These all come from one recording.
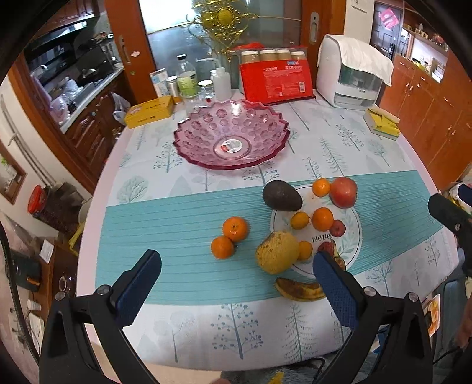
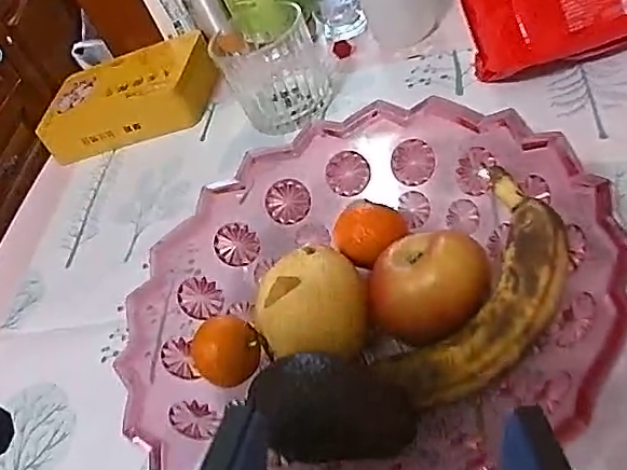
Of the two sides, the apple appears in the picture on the right.
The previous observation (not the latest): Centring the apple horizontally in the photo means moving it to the left.
